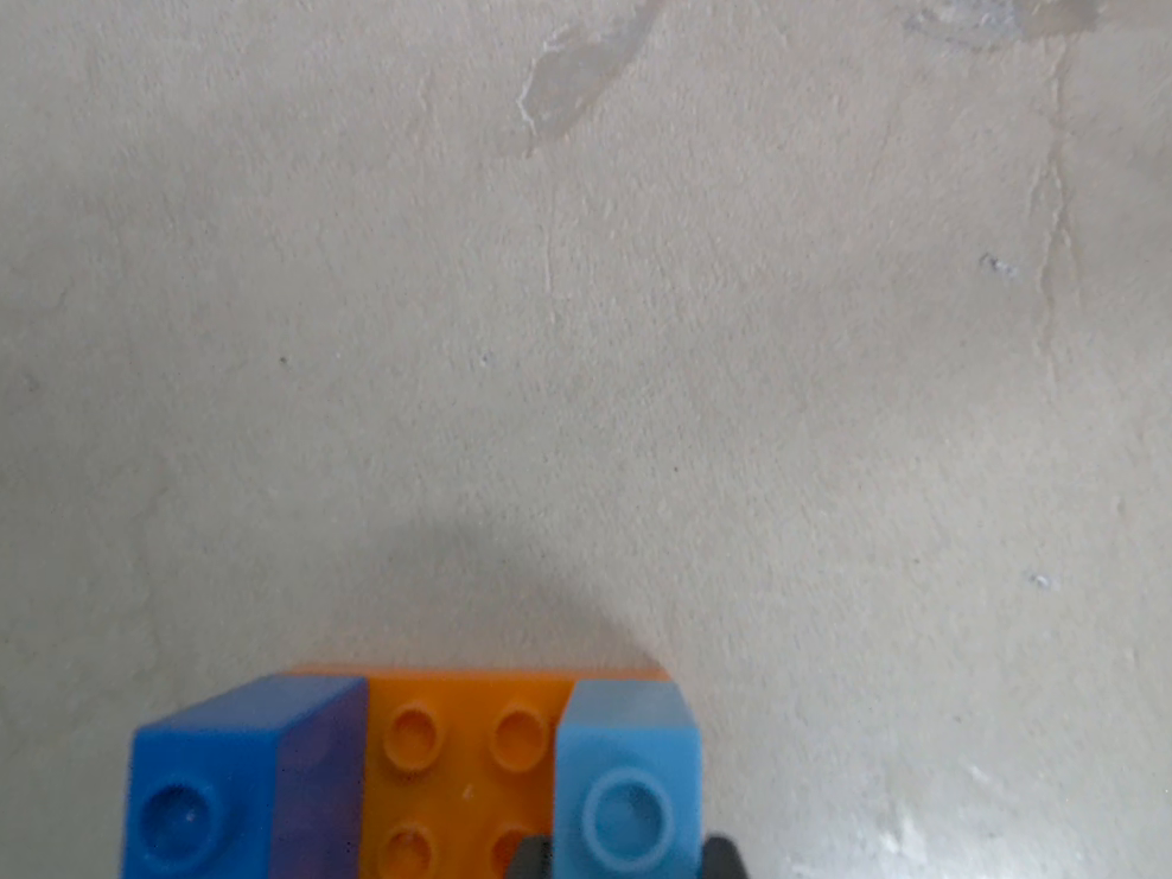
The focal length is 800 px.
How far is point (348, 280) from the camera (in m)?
0.139
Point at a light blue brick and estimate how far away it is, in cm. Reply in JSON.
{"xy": [630, 762], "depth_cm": 8.6}
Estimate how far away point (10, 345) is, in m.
0.136
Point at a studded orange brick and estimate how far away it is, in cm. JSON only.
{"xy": [456, 727], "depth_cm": 12.0}
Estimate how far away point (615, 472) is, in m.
0.135
